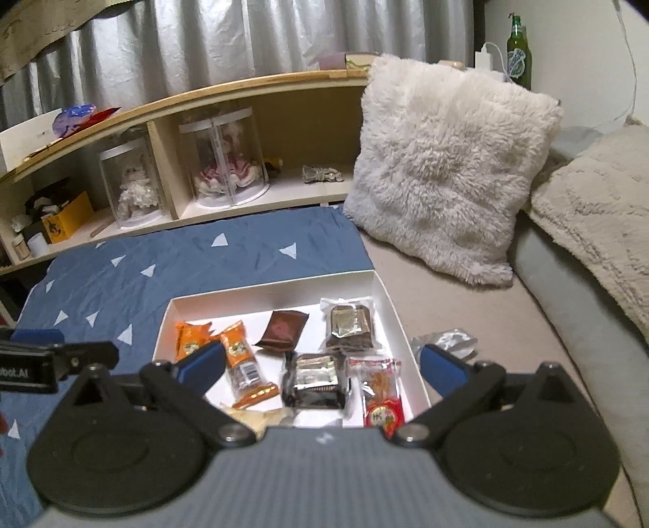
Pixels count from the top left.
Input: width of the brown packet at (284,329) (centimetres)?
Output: About 5.1 centimetres across.
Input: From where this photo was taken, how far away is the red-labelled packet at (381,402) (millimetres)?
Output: Estimated at 301 millimetres.
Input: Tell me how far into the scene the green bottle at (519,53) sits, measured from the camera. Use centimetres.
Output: 55.8 centimetres from the camera.
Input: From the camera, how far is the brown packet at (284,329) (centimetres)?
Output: Approximately 40.9 centimetres.
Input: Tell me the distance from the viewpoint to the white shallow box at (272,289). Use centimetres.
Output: Roughly 43.5 centimetres from the viewpoint.
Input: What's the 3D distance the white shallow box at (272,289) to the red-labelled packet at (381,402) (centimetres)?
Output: Looks like 22.5 centimetres.
